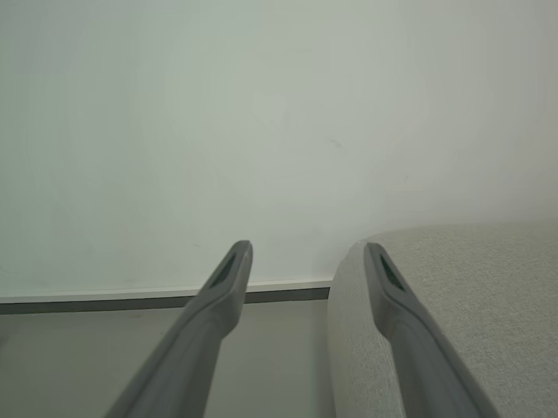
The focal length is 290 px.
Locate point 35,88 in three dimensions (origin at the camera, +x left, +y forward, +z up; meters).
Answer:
(0.477, 0.610, 0.236)

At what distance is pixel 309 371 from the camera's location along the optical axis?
1.932ft

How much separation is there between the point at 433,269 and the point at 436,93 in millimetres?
404

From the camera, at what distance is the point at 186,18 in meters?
0.543

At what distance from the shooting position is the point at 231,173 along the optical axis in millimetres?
655

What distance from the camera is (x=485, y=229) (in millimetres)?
377

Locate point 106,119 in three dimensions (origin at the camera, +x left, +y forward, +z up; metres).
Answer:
(0.349, 0.626, 0.180)

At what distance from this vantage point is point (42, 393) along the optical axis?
0.618 meters

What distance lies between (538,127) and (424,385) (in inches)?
29.75

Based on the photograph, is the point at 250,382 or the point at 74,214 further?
the point at 74,214

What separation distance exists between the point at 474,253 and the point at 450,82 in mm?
386

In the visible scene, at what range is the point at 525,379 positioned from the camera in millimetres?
183

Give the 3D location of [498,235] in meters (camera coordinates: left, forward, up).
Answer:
(-0.299, 0.353, -0.035)

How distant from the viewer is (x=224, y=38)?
550 millimetres

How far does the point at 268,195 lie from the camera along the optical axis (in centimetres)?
67.0

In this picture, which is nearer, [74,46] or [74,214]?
[74,46]

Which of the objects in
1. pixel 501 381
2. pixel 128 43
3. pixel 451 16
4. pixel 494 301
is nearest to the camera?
pixel 501 381

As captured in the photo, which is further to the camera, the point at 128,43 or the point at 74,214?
the point at 74,214

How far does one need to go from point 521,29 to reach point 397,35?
23.6cm

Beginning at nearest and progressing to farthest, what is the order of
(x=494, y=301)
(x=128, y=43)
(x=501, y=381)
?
(x=501, y=381)
(x=494, y=301)
(x=128, y=43)

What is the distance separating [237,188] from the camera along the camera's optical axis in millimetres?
669

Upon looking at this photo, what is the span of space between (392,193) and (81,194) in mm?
716

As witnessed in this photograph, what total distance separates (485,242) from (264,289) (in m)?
0.555
